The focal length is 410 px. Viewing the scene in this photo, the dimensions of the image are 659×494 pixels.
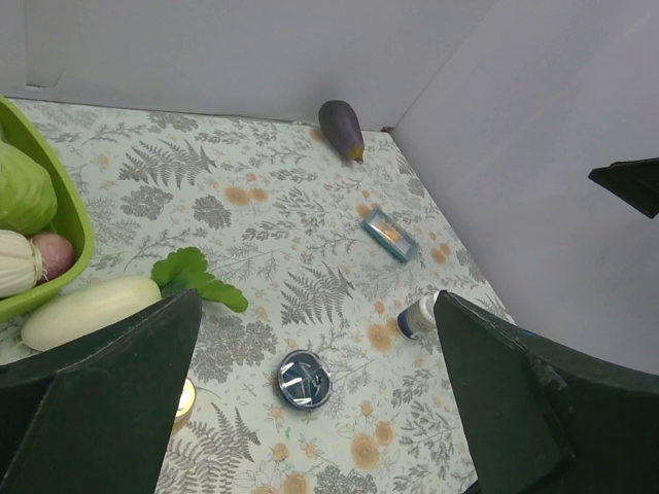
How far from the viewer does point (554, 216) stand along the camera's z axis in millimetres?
792

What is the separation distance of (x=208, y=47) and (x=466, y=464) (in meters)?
0.74

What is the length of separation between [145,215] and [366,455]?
1.381 ft

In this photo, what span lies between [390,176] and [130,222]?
0.57 meters

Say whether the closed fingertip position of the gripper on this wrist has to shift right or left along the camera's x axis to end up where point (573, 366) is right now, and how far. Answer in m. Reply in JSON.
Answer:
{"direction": "right", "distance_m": 0.051}

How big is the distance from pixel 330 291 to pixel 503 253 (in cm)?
46.0

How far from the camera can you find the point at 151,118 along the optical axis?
64.2 centimetres

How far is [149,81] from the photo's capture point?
2.079 ft

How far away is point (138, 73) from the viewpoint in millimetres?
613

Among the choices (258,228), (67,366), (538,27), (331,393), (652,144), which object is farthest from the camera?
(538,27)

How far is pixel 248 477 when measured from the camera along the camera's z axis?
0.42 m

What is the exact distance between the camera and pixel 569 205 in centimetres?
77.0

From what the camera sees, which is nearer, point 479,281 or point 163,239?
point 163,239

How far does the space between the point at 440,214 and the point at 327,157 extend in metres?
0.30

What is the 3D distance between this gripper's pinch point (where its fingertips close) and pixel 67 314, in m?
0.33

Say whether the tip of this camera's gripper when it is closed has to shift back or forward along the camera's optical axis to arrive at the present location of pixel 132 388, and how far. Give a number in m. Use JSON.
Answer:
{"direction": "back", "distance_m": 0.053}

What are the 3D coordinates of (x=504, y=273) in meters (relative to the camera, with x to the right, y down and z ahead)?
(0.399, 0.049, 0.878)

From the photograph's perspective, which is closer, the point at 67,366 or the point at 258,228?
the point at 67,366

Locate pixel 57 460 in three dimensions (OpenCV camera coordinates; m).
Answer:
(-0.046, 0.037, 0.070)

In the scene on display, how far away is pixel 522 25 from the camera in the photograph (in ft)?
2.62

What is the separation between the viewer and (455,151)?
3.068ft

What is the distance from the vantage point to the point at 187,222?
1.852 feet

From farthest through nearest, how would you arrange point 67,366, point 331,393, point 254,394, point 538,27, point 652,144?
point 538,27, point 652,144, point 331,393, point 254,394, point 67,366

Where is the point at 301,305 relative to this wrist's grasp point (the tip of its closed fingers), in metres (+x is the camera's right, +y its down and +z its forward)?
(-0.028, 0.060, 0.434)

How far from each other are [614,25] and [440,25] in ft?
0.99

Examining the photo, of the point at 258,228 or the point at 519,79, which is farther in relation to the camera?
the point at 519,79

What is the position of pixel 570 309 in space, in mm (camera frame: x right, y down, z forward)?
(491, 115, 787)
